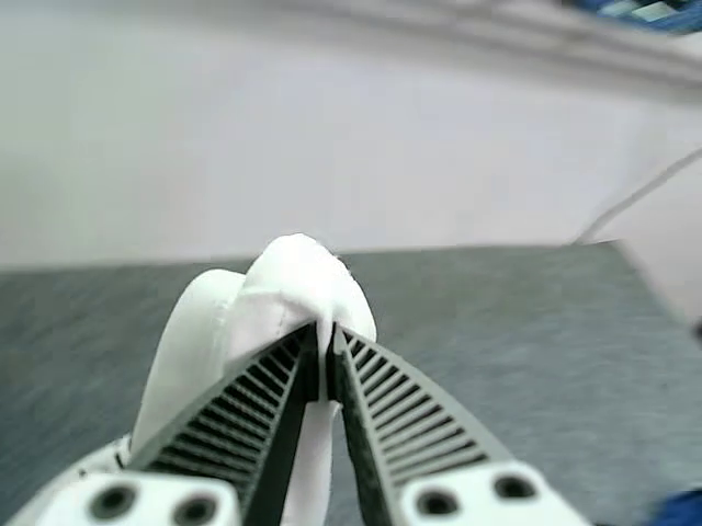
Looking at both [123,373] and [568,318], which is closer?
[123,373]

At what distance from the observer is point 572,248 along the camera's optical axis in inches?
26.78

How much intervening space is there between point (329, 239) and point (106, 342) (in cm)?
24.7

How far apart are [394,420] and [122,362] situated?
0.32 metres

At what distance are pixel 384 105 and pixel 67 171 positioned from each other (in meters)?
0.27

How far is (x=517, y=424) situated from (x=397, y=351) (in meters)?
0.12

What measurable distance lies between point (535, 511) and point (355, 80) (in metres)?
0.40

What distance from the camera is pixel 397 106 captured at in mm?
452

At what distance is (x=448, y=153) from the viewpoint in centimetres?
51.2

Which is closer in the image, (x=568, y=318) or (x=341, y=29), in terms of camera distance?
(x=341, y=29)

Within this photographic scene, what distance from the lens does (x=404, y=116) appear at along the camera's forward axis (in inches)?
18.22

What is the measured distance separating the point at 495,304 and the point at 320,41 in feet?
1.05

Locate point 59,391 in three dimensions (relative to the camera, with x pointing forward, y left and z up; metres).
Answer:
(0.332, 0.187, -0.088)

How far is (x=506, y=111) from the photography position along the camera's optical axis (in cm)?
49.2

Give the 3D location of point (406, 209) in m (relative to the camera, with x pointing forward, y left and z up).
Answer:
(0.548, -0.070, 0.054)

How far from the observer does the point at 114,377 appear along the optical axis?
0.35m

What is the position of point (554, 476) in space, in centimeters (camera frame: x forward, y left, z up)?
(41.9, -17.7, -18.2)

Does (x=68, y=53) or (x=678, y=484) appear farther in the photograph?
(x=678, y=484)

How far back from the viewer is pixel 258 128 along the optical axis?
16.63 inches

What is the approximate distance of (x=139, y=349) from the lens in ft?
1.22

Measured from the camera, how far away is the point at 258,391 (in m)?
0.11
